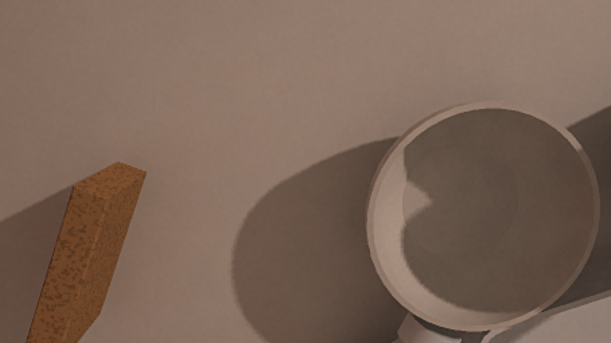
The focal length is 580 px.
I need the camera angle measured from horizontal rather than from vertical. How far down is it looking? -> 80 degrees
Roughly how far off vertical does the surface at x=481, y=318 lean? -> 4 degrees
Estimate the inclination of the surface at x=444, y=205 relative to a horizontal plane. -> 0 degrees
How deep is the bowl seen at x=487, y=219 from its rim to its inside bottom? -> 4.1 centimetres
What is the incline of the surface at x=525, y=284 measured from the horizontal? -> 71 degrees
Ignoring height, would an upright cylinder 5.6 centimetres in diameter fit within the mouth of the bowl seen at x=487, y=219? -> Yes
